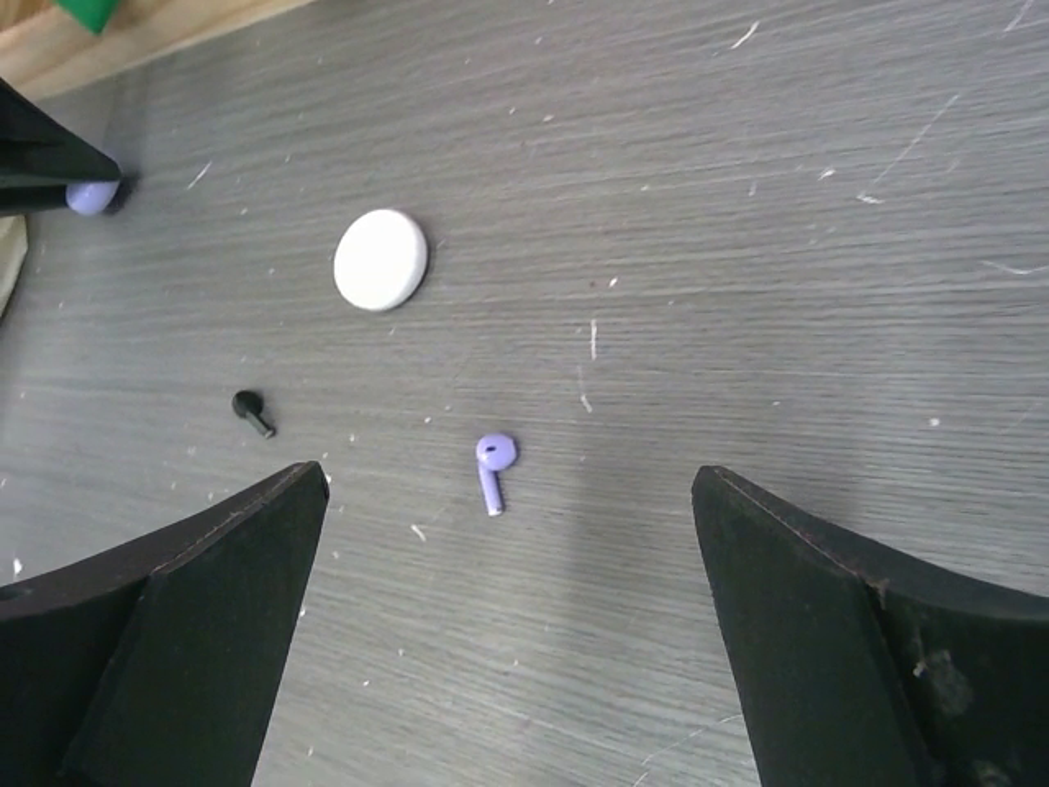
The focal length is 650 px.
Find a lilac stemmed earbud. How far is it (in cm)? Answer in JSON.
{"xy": [497, 451], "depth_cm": 26.5}
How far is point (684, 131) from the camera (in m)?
0.263
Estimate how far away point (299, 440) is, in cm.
33.1
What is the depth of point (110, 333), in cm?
43.4
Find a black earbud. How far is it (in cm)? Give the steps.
Pixel: (249, 405)
Opposite edges: (237, 393), (274, 431)
Apparent span = √((274 − 237)² + (431 − 393)²) = 53 px
True span ≈ 3.0 cm
Depth = focal length × true span / apparent span = 650 × 3.0 / 53 = 36.8 cm
